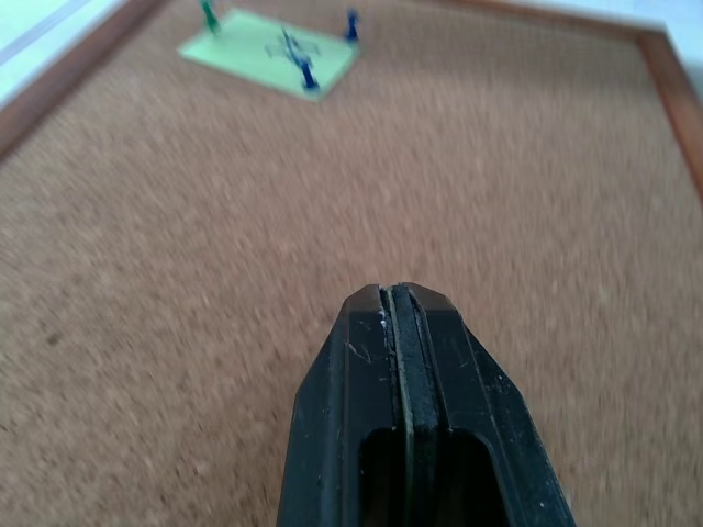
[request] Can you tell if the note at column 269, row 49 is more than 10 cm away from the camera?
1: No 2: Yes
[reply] 2
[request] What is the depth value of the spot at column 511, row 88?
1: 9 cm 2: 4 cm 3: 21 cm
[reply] 3
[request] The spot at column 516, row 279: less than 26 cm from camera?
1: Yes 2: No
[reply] 1
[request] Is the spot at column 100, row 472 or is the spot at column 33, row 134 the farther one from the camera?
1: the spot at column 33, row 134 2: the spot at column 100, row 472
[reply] 1
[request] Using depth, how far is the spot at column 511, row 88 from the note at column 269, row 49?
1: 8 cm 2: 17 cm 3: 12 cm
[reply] 3
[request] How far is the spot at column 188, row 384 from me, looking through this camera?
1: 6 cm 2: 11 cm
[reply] 2
